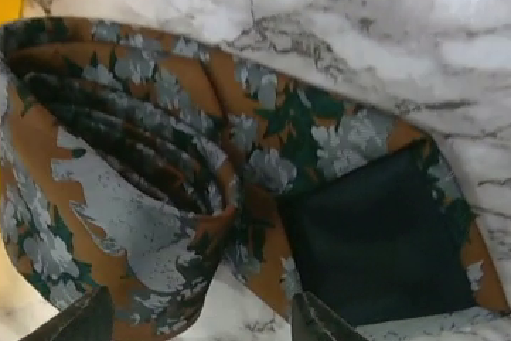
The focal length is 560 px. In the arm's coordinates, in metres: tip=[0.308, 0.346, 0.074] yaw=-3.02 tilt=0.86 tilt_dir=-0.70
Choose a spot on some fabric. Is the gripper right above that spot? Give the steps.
Fabric: at (152, 146)
Spot straight below the gripper: (286, 261)
Error right in the image ~ -0.047 m
Error up in the image ~ 0.036 m
Image right, in the arm's axes = (cos(yaw), sin(yaw)) = (cos(-3.02), sin(-3.02)) = (-0.993, -0.121)
Image up, in the arm's axes = (-sin(yaw), cos(yaw)) = (0.121, -0.993)
Move = error right * image right + error up * image up = -0.047 * (-0.993, -0.121) + 0.036 * (0.121, -0.993) = (0.051, -0.030) m
Goal = tip + move = (0.308, 0.346) + (0.051, -0.030) = (0.359, 0.316) m
Distance to move = sqrt(0.051**2 + (-0.030)**2) = 0.059 m
Lined up (within 0.02 m)? 0.059 >= 0.02, so no
